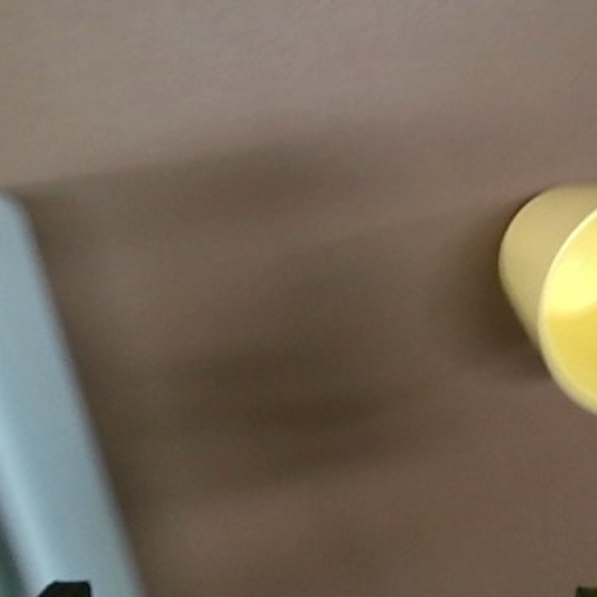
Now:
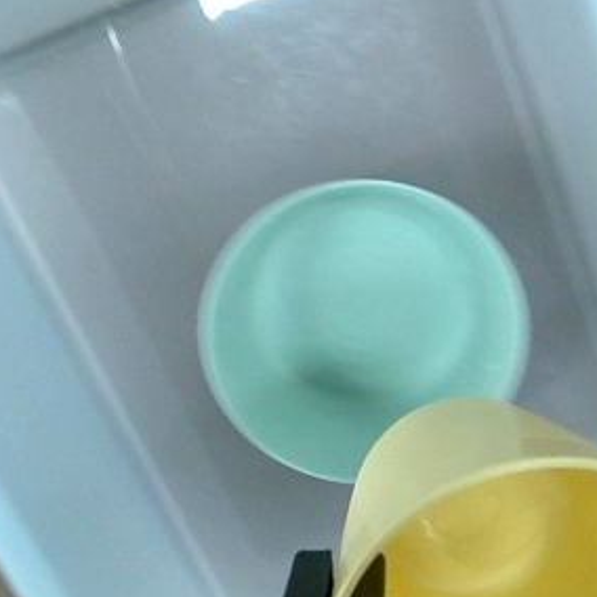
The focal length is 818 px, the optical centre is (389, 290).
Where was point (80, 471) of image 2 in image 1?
out of view
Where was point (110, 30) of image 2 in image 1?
out of view
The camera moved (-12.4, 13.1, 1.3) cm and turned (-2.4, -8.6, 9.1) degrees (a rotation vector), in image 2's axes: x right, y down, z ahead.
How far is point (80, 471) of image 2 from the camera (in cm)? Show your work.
Same point in image 1: out of view, so can't triangulate
Depth by eye: about 33.5 cm
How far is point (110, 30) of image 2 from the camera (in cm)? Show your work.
Same point in image 1: out of view, so can't triangulate
Depth by eye: about 31.1 cm
